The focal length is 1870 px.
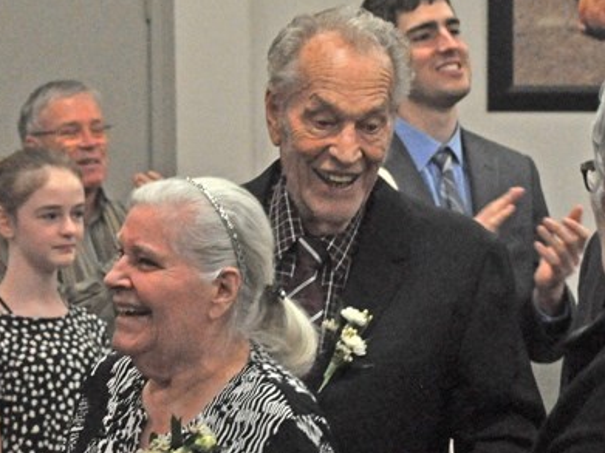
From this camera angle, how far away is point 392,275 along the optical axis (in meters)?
3.55

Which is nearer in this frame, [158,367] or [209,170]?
[158,367]

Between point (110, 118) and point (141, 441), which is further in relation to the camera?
point (110, 118)

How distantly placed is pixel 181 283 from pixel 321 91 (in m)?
0.61

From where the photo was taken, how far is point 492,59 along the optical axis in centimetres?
689

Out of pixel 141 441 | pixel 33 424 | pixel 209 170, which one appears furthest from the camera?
pixel 209 170

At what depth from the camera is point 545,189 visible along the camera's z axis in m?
6.96

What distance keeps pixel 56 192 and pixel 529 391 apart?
1847mm

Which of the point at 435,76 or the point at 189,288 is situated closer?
the point at 189,288

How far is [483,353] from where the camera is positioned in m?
3.47

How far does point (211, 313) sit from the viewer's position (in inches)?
127

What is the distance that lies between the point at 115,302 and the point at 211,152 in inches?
141

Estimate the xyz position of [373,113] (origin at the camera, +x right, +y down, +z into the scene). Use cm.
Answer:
(14, -22, 363)

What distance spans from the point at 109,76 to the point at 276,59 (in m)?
3.17

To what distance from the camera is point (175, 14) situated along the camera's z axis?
22.3ft

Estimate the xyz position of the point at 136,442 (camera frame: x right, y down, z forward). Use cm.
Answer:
(-28, 36, 313)

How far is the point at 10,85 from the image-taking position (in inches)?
271

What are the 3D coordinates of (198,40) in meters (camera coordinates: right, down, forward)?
(-0.38, -0.68, 6.79)

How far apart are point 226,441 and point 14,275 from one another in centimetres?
186

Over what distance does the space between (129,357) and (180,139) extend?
3499 millimetres

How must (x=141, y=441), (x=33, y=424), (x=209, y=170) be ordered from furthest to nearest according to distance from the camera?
(x=209, y=170) > (x=33, y=424) > (x=141, y=441)

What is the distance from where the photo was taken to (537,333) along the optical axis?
4.12 m

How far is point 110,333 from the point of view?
4883 millimetres
